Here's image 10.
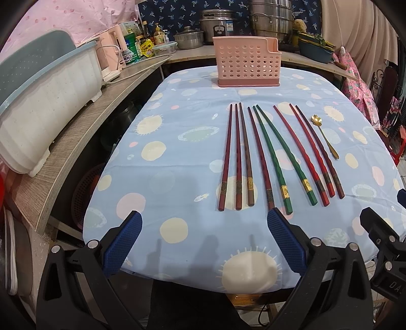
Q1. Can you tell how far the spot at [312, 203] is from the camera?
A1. 165 mm

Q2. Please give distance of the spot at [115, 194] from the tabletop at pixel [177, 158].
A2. 121 mm

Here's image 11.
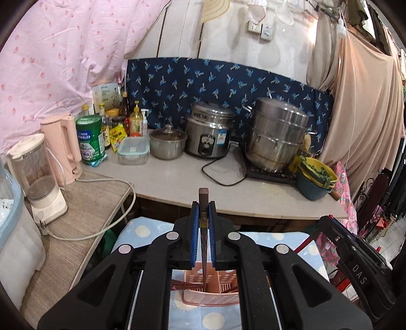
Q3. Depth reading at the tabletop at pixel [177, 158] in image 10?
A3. 249 mm

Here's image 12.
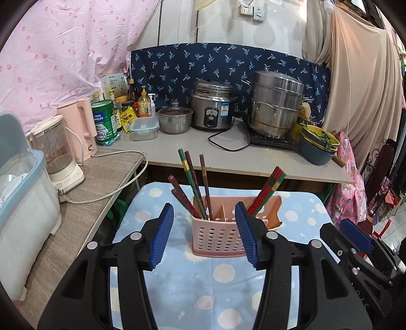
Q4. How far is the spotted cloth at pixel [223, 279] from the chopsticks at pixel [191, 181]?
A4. 230 mm

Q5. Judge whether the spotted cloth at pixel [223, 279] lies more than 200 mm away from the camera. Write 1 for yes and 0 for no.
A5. 1

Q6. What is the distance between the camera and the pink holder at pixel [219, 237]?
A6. 274 mm

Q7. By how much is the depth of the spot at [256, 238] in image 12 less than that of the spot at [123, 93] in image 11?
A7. 680 mm

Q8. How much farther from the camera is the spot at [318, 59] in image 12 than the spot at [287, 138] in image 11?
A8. 99 mm

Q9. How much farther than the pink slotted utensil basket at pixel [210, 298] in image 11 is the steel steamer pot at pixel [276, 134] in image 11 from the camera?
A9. 389 mm

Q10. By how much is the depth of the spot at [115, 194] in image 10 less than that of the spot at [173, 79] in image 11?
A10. 635 mm

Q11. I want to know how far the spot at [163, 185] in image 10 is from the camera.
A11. 219 mm

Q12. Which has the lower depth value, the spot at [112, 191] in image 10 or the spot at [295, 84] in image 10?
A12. The spot at [112, 191] in image 10

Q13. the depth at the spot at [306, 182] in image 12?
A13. 696 mm

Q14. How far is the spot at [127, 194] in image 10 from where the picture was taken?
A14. 216 mm

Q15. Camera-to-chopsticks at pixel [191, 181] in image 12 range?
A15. 277 mm

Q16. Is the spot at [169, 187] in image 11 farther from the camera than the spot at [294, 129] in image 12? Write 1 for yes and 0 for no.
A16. 0

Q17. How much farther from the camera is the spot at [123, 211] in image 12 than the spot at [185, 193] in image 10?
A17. 427 mm

